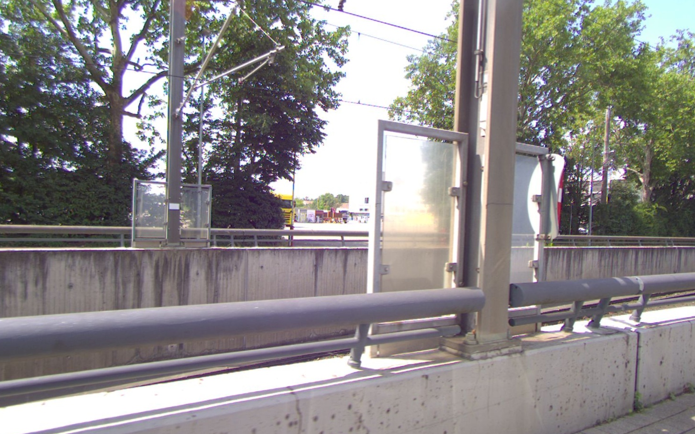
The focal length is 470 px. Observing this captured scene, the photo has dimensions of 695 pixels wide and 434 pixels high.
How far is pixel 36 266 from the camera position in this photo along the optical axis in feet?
25.8

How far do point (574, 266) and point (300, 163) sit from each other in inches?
490

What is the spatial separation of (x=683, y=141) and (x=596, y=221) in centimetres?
1472

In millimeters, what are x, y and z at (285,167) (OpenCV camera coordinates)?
(-2974, -2266, 22164)

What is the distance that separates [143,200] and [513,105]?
60.5 ft

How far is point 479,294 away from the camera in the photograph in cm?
280

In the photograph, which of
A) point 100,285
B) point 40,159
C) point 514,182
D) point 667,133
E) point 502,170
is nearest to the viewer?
point 502,170

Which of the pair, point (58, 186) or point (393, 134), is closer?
point (393, 134)

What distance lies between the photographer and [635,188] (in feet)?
143

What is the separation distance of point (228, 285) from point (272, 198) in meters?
12.5

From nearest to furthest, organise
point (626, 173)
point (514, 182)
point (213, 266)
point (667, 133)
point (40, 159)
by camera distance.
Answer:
1. point (514, 182)
2. point (213, 266)
3. point (40, 159)
4. point (667, 133)
5. point (626, 173)

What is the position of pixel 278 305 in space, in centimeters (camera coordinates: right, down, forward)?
(-161, 196, 1060)

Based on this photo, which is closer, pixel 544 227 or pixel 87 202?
pixel 544 227

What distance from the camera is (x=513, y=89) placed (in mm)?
2842

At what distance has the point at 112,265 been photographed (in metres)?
8.57

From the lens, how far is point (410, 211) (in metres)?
2.80

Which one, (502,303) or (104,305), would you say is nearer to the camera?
(502,303)

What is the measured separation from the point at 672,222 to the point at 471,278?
172ft

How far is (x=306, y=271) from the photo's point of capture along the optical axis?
11.0 m

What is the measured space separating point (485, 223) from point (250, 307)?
8217mm

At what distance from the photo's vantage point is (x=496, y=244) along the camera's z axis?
2.87 metres

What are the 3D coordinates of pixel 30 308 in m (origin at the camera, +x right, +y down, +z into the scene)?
(-5.56, 1.55, 7.80)

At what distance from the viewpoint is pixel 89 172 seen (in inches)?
697
